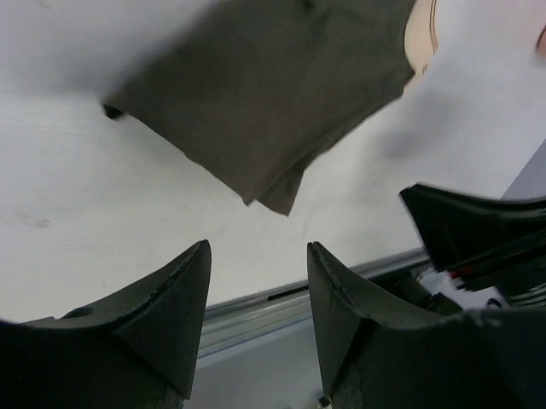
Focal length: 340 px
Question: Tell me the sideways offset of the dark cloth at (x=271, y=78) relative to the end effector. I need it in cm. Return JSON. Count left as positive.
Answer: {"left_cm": -0.3}

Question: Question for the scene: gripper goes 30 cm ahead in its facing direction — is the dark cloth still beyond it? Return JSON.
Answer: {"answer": false}

